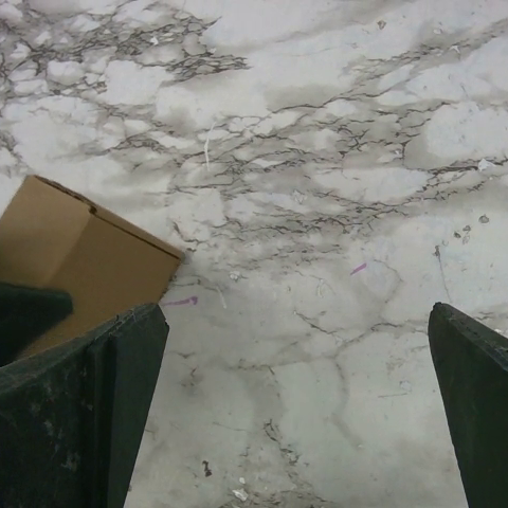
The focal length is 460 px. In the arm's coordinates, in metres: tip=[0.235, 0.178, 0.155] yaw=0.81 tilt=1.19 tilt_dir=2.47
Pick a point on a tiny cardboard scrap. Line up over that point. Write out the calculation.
Tiny cardboard scrap: pixel (62, 246)
Spot straight below the gripper: (352, 355)
Gap right in the image: about -0.128 m
Gap up in the image: about 0.047 m
Image right, in the arm's axes = (cos(yaw), sin(yaw)) = (cos(0.81), sin(0.81)) = (0.689, 0.724)
Image up, in the arm's axes = (-sin(yaw), cos(yaw)) = (-0.724, 0.689)
Move = gap right * image right + gap up * image up = -0.128 * (0.689, 0.724) + 0.047 * (-0.724, 0.689) = (-0.122, -0.060) m
New position = tip + move = (0.235, 0.178) + (-0.122, -0.060) = (0.113, 0.118) m
Distance to move = sqrt((-0.122)^2 + (-0.060)^2) = 0.136 m
Lined up before moving (within 0.02 m)? 0.136 >= 0.02, so no
